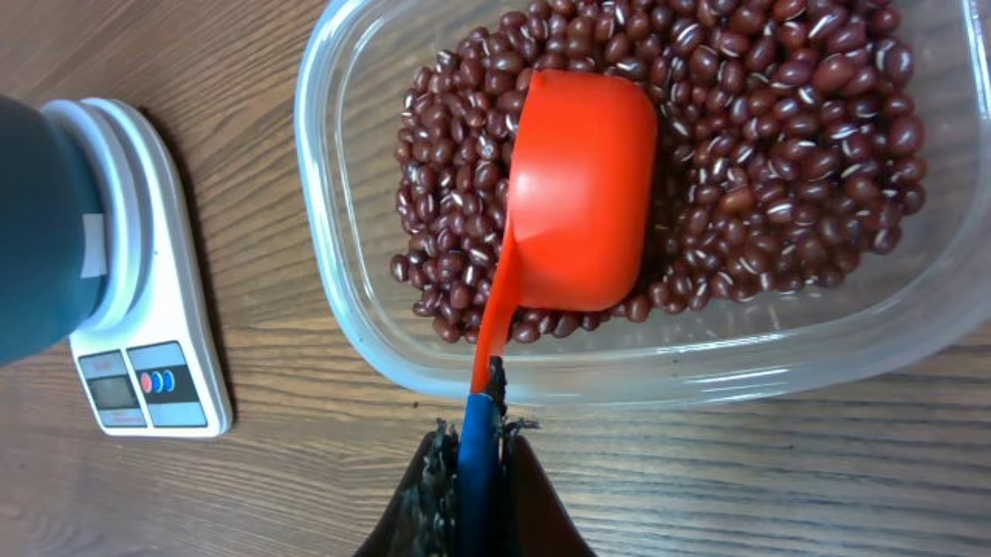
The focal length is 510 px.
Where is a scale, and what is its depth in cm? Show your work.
Position in the image: (143, 342)
Edge pixels: (88, 99), (163, 435)
Apparent size = √((163 - 88)² + (435 - 99)²) = 344 px
Actual size ≈ 21.2 cm
Distance from the camera = focal length · actual size / apparent size = 510 · 21.2 / 344 = 31.4 cm
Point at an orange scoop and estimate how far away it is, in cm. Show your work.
Position in the image: (586, 138)
Edge pixels: (505, 227), (639, 253)
Apparent size = √((639 - 505)² + (253 - 227)²) = 136 px
Actual size ≈ 3.1 cm
Distance from the camera = focal length · actual size / apparent size = 510 · 3.1 / 136 = 11.6 cm
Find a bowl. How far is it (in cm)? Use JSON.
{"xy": [917, 279], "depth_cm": 13.6}
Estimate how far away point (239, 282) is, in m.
0.291
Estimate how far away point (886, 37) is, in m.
0.106
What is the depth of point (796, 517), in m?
0.158
